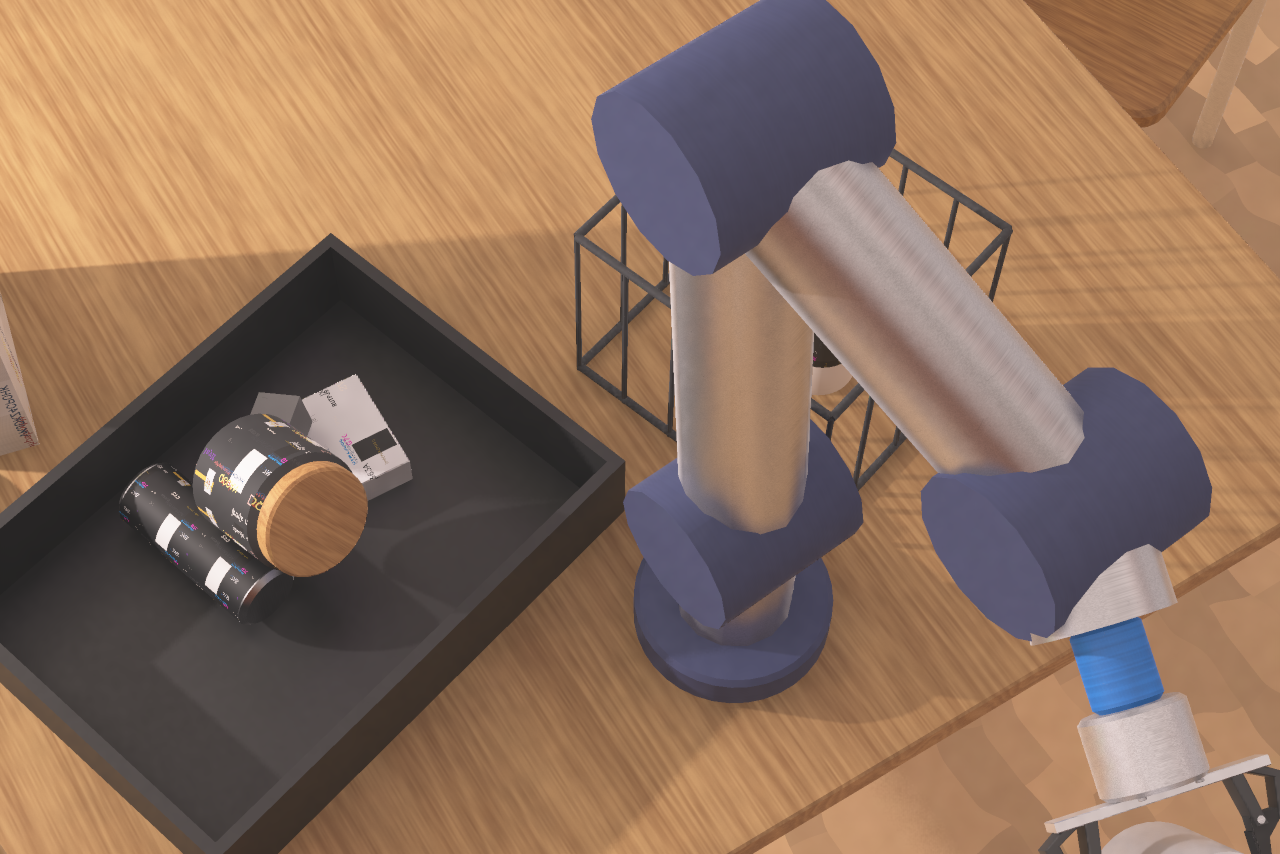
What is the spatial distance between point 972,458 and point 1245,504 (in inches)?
21.68

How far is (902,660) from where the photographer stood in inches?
62.13

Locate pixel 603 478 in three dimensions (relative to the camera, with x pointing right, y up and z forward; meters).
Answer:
(-0.026, -0.037, 1.565)

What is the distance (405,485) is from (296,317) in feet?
0.53

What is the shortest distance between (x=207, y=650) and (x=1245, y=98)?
6.378 feet

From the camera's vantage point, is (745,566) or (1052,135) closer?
(745,566)

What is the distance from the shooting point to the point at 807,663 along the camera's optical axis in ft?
5.08

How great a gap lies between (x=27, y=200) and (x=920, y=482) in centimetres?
75.2

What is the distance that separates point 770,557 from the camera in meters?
1.41

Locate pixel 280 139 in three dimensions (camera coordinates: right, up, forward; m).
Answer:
(-0.297, 0.237, 1.810)

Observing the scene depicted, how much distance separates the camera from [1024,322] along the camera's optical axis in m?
1.73

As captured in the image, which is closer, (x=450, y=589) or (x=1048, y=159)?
(x=450, y=589)

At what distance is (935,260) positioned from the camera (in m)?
1.15

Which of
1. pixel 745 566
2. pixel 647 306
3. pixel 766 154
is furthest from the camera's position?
pixel 647 306

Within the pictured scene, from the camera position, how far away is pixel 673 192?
3.661 feet

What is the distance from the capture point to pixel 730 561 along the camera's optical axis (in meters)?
1.40

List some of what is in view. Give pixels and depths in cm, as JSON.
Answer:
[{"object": "jar", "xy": [280, 495], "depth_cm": 146.5}]

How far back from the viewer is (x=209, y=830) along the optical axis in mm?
1503
